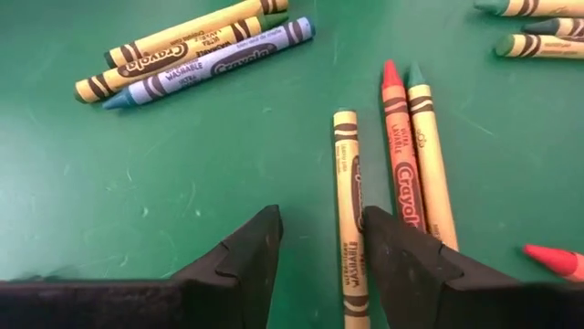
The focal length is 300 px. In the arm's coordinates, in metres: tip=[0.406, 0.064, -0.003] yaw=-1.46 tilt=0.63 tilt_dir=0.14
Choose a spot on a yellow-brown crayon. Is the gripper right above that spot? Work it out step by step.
Yellow-brown crayon: pixel (347, 201)
Going straight down, the gripper lands at: (321, 219)
Error right in the image ≈ 0.010 m
Error up in the image ≈ 0.006 m
Image right, in the arm's axes = (cos(yaw), sin(yaw)) = (cos(-1.46), sin(-1.46)) = (0.111, -0.994)
Image up, in the arm's axes = (-sin(yaw), cos(yaw)) = (0.994, 0.111)
Move = error right × image right + error up × image up = 0.010 × (0.111, -0.994) + 0.006 × (0.994, 0.111) = (0.007, -0.009) m
New position = tip + move = (0.406, 0.064) + (0.007, -0.009) = (0.413, 0.055) m
Length of the move = √(0.007² + (-0.009)²) = 0.011 m
Lined up (within 0.02 m)? 0.011 < 0.02, so yes
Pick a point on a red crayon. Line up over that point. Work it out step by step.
Red crayon: pixel (401, 155)
Going straight down, the gripper lands at: (321, 219)
Error right in the image ≈ 0.030 m
Error up in the image ≈ 0.022 m
Image right, in the arm's axes = (cos(yaw), sin(yaw)) = (cos(-1.46), sin(-1.46)) = (0.111, -0.994)
Image up, in the arm's axes = (-sin(yaw), cos(yaw)) = (0.994, 0.111)
Move = error right × image right + error up × image up = 0.030 × (0.111, -0.994) + 0.022 × (0.994, 0.111) = (0.025, -0.027) m
New position = tip + move = (0.406, 0.064) + (0.025, -0.027) = (0.431, 0.037) m
Length of the move = √(0.025² + (-0.027)²) = 0.037 m
Already lined up (within 0.02 m)? 0.037 ≥ 0.02, so no
